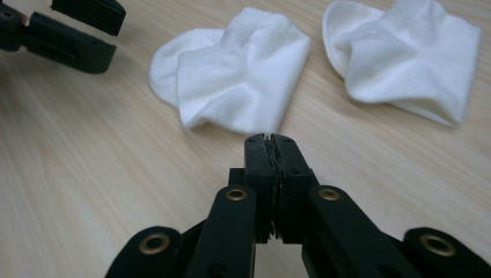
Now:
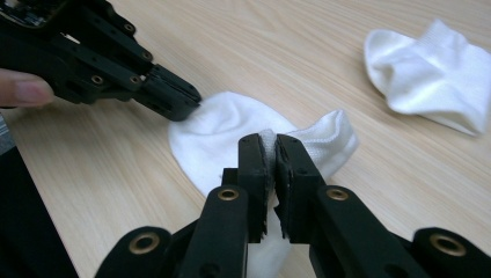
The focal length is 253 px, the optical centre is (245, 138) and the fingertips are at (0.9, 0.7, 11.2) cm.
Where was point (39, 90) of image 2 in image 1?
out of view
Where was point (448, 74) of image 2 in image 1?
[422, 53]
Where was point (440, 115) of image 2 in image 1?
[411, 102]
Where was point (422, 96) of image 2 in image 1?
[389, 80]
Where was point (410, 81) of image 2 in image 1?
[374, 61]
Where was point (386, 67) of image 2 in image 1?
[346, 46]
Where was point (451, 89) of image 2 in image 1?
[424, 71]
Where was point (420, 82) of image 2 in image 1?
[388, 63]
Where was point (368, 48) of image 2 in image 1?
[327, 22]
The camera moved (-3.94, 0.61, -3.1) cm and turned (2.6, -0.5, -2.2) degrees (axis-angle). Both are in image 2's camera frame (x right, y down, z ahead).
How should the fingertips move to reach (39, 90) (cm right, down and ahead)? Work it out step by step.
Same point in image 1: out of view, so can't triangulate
Depth ≈ 12.6 cm
Right of the camera = (x - centre x) × depth / focal length = (39 - 245) × 12.6 / 253 = -10.3 cm
Down from the camera = (y - centre y) × depth / focal length = (90 - 138) × 12.6 / 253 = -2.4 cm
From the fingertips = (right, down, depth) - fingertips = (-10.3, -2.4, 12.6) - (0.9, 0.7, 11.2) = (-11.2, -3.1, 1.4) cm
Would the fingertips close on that exact spot? no
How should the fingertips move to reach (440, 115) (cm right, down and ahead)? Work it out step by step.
Same point in image 1: (411, 102)
Lens distortion: small
Without the rotation = (411, 102) rotated by (-2.6, 0.5, 2.2) degrees = (414, 120)
Shift in x = 414 - 440 = -26 px
Pixels from centre = 414 - 245 = 169 px
Depth = (focal length × move right - pixels from centre × move ahead) / shift = (253 × (-3.94) - 169 × (-3.1)) / (-26) = (-996.82 - (-523.9)) / (-26) = -472.92 / (-26) = 18.2 cm
Right of the camera ≈ 14.3 cm
Down from the camera ≈ -1.7 cm
From the fingertips = (right, down, depth) - fingertips = (14.3, -1.7, 18.2) - (0.9, 0.7, 11.2) = (13.4, -2.4, 7.0) cm
Would the fingertips close on that exact spot? no
